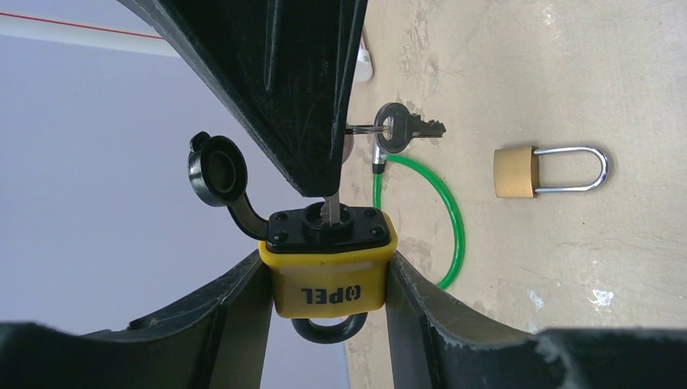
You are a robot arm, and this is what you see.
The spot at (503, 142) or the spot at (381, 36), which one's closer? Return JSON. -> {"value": "spot at (503, 142)"}
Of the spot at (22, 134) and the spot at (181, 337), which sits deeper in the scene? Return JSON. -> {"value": "spot at (22, 134)"}
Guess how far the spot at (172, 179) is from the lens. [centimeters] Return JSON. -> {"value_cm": 64.5}
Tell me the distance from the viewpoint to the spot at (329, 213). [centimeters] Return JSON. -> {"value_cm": 12.5}
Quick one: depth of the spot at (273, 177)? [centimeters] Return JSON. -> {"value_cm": 75.2}
